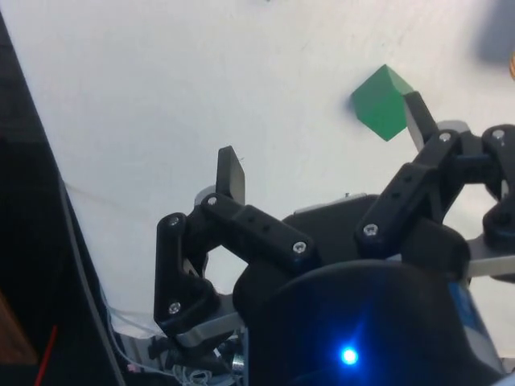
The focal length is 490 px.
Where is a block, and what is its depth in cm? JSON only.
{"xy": [378, 100], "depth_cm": 50.9}
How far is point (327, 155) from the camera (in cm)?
61.9
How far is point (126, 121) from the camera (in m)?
0.589
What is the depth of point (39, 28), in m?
0.510
